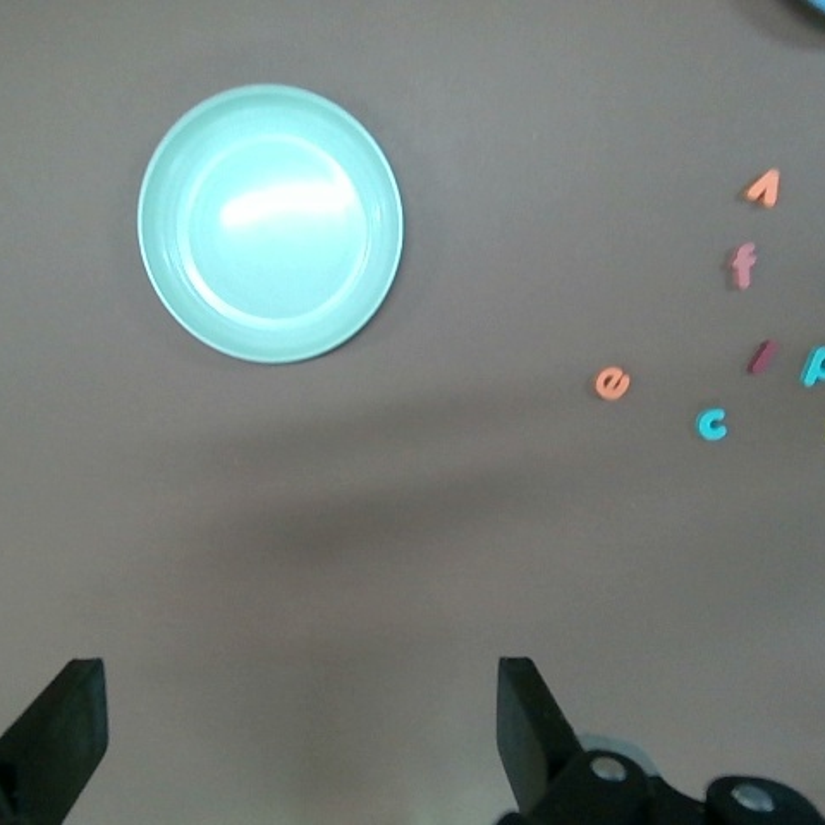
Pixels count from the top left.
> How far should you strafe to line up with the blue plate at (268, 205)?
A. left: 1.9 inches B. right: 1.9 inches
A
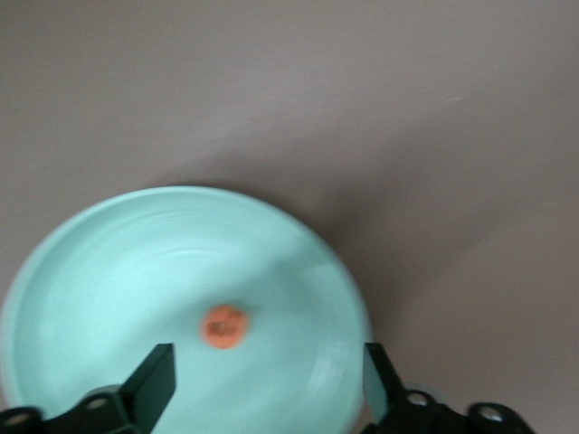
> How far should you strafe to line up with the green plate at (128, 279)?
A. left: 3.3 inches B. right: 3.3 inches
A
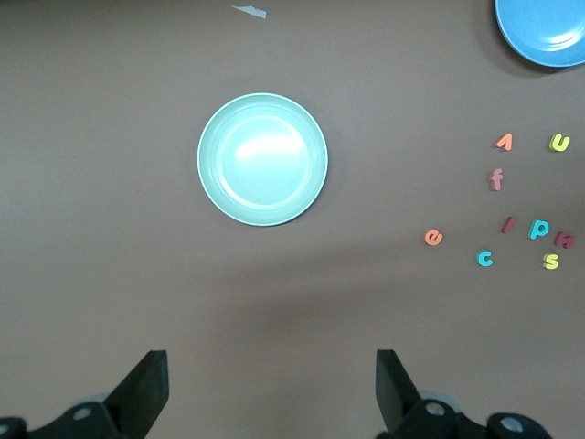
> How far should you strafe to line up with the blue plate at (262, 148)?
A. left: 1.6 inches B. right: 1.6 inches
A
